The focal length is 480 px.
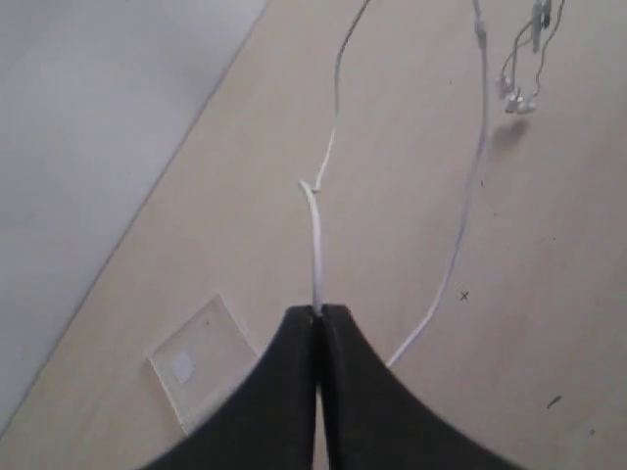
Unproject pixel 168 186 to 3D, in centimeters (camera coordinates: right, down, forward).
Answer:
(-17.8, -3.3, 60.4)

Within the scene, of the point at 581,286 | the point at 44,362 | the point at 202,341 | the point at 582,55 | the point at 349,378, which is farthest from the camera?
the point at 44,362

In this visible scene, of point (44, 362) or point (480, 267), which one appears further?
point (44, 362)

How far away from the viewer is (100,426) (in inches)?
21.44

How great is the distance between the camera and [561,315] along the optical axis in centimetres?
40.9

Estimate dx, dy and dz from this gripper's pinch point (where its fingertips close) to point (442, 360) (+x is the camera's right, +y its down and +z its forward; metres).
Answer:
(0.115, 0.100, 0.313)

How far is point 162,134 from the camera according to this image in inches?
22.71

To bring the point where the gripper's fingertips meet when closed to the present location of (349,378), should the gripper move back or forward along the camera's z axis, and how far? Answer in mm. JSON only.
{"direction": "back", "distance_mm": 37}

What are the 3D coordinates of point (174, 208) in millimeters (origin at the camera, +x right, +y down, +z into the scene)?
(-167, -6, 591)

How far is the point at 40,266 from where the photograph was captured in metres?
0.536

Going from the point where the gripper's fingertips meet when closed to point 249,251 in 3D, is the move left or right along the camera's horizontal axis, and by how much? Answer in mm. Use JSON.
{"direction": "left", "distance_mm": 71}

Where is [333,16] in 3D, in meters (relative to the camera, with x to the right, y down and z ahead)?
(0.027, -0.238, 0.585)

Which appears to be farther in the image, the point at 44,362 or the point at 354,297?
the point at 44,362

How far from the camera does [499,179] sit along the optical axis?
0.459 meters

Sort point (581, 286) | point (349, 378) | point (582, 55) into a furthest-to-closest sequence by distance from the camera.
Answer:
1. point (582, 55)
2. point (581, 286)
3. point (349, 378)

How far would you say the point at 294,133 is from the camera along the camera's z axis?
55.8 centimetres

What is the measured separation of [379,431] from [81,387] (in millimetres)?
598

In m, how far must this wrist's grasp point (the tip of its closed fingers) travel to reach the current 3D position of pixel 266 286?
0.402

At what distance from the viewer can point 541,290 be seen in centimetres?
41.9

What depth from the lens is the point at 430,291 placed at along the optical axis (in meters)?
0.453

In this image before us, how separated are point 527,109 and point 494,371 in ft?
0.810

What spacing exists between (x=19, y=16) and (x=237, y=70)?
26.2 cm

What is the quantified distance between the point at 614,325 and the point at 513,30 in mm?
297

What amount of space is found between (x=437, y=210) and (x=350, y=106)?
158 mm

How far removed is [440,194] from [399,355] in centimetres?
16.0

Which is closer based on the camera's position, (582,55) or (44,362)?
(582,55)

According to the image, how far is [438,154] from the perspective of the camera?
1.599 ft
